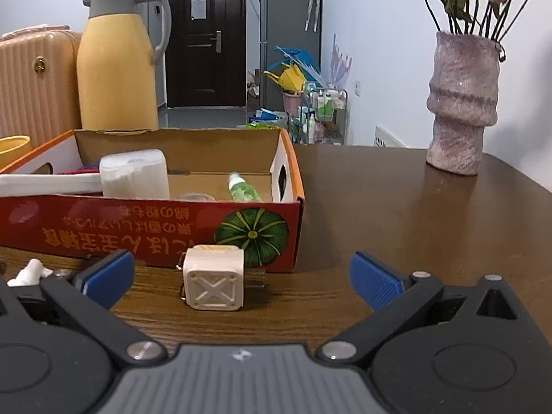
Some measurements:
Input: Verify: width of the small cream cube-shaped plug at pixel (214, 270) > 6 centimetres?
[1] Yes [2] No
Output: 2
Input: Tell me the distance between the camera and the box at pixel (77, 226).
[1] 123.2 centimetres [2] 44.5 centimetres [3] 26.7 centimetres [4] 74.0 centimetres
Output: 3
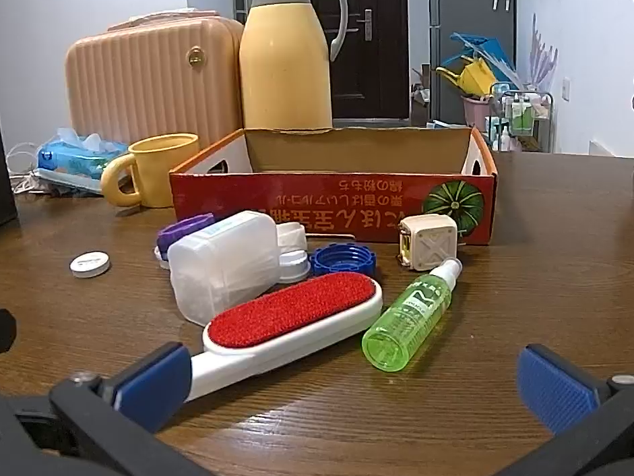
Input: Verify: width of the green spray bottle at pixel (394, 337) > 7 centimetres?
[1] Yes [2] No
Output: 2
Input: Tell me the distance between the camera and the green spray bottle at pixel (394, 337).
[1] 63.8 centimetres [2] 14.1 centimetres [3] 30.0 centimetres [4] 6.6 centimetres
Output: 3
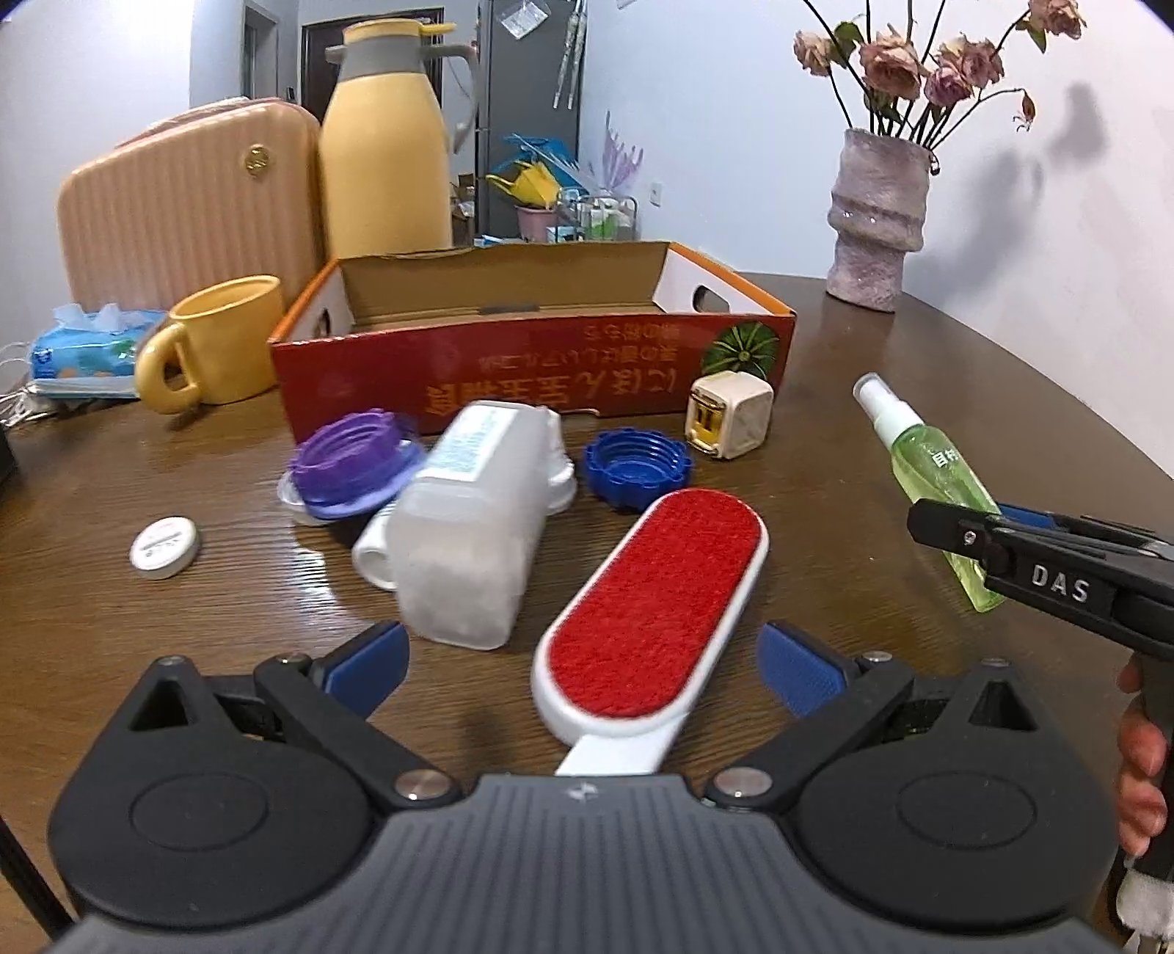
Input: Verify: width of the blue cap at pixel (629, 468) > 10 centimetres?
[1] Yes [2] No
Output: 2
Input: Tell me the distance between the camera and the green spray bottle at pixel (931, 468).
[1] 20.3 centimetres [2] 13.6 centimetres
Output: 1
